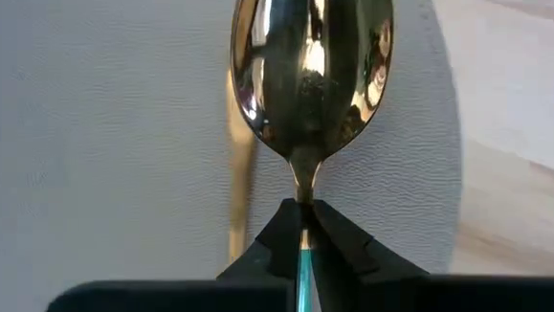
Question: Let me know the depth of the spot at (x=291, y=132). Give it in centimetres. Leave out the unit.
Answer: 9.8

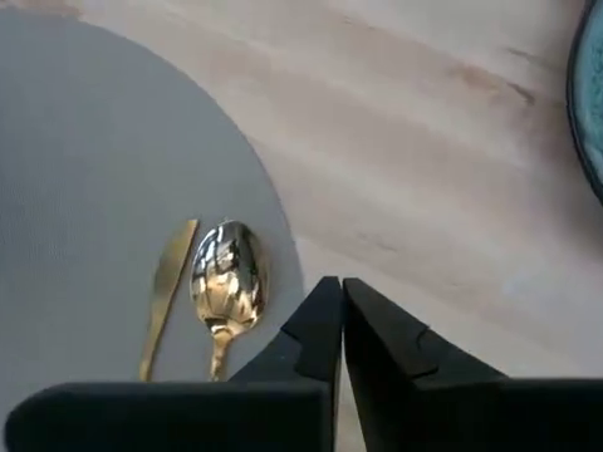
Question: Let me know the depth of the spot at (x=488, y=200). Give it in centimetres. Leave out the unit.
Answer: 22.5

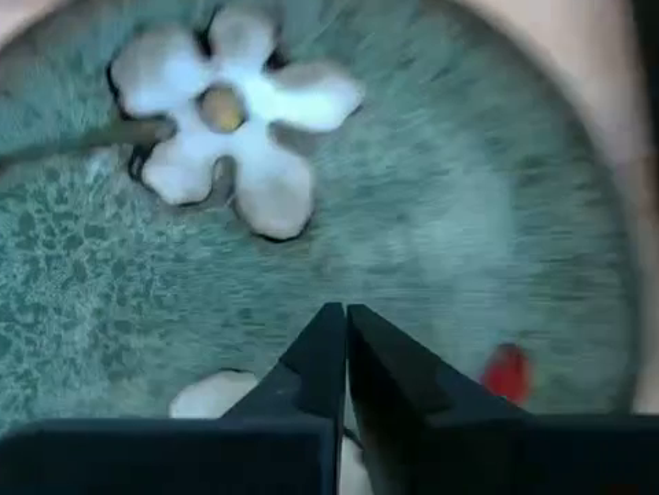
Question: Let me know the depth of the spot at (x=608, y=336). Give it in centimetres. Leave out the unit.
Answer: 14.9

